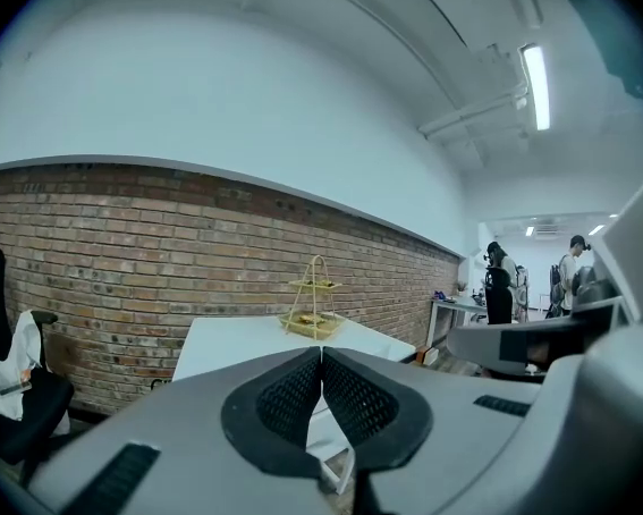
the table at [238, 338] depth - 56 centimetres
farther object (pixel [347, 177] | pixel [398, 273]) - pixel [398, 273]
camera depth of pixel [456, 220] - 209 centimetres
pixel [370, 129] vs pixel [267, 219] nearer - pixel [267, 219]
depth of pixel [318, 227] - 104 centimetres
